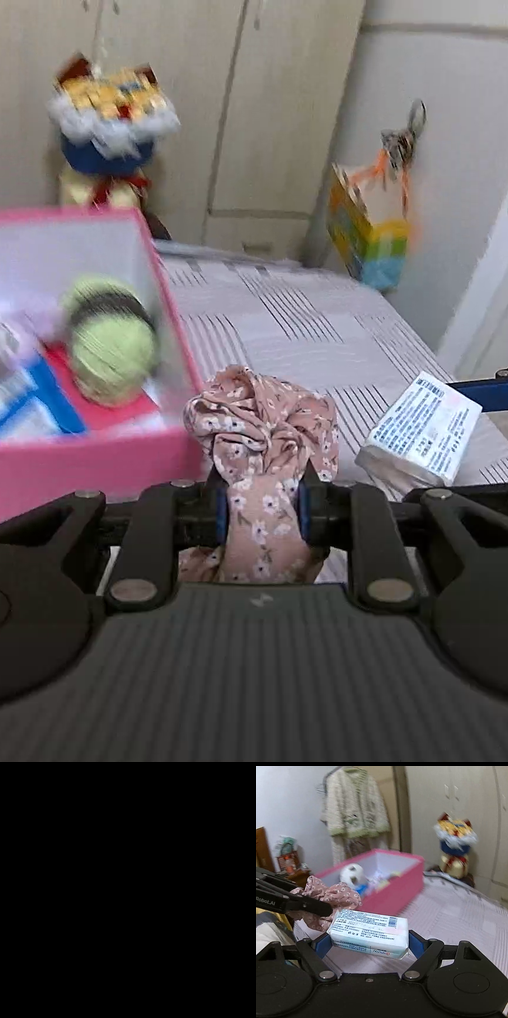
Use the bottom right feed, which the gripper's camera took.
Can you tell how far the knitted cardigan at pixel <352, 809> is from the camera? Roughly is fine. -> 40 in, roughly.
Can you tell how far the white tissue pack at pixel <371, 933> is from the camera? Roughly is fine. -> 5 in, roughly.
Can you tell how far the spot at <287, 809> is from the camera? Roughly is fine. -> 44 in, roughly.
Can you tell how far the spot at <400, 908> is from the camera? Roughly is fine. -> 16 in, roughly.
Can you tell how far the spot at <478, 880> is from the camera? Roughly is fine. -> 37 in, roughly.
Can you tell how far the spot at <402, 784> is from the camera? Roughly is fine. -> 42 in, roughly.
